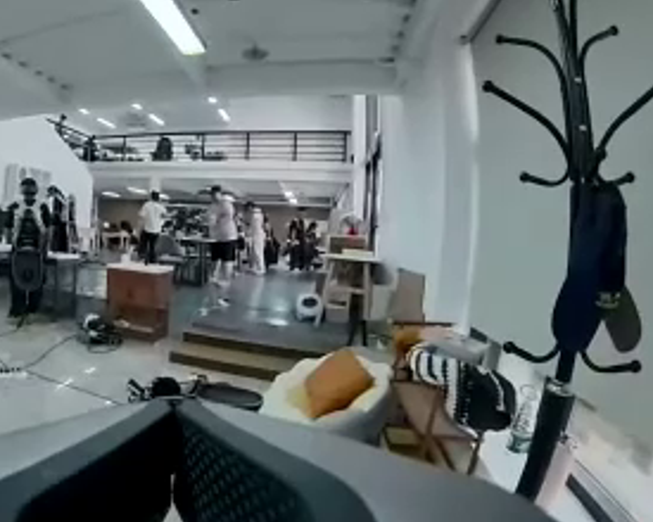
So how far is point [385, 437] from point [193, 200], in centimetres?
429.6 centimetres

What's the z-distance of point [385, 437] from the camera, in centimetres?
209.3 centimetres

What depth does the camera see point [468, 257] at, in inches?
98.0 inches

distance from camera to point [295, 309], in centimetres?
469.8 centimetres

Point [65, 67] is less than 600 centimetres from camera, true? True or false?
true

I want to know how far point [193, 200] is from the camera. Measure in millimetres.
5146 millimetres

